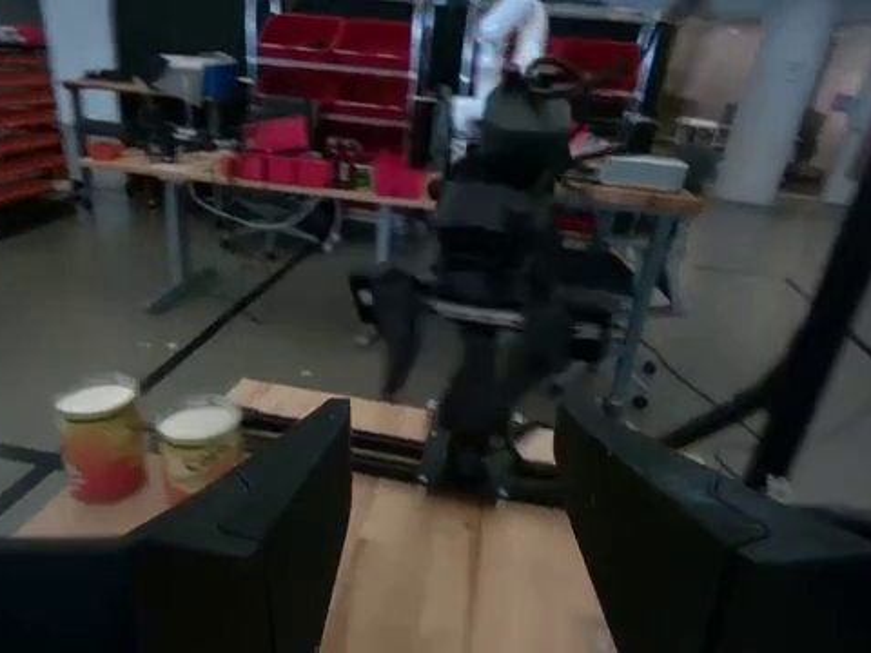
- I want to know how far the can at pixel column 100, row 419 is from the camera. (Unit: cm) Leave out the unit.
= 48.8
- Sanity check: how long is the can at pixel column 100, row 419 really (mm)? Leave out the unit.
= 111
